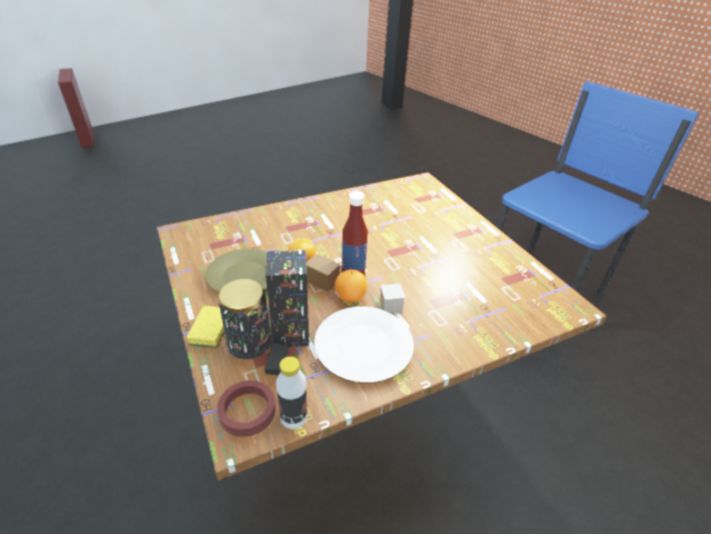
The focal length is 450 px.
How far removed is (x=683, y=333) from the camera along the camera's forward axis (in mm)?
1922

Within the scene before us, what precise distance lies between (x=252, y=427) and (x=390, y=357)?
303 mm

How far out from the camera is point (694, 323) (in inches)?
77.66

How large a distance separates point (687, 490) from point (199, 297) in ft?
5.11

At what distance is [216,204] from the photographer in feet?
8.49

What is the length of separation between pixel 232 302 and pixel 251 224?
50.1cm

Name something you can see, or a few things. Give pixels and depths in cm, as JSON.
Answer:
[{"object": "jar", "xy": [244, 318], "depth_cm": 83.5}, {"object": "box", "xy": [288, 297], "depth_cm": 85.2}, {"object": "bottle", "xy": [354, 237], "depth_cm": 101.5}, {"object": "sponge", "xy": [207, 328], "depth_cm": 93.9}]

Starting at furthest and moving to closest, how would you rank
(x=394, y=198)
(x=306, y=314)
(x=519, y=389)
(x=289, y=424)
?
(x=519, y=389), (x=394, y=198), (x=306, y=314), (x=289, y=424)

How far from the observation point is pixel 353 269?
1073 mm

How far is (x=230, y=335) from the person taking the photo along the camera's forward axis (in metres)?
0.87

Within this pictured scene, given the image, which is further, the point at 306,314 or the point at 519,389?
the point at 519,389

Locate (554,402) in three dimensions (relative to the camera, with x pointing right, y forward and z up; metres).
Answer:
(0.719, 1.627, -0.486)

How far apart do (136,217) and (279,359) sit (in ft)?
6.33

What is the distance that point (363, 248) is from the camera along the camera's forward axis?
104.5cm

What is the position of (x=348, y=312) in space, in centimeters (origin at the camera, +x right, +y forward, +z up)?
(-1.6, 100.9, -10.1)

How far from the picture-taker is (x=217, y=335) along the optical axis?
0.93 metres

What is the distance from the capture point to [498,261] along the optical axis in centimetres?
119.5

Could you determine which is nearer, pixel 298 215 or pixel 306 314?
pixel 306 314
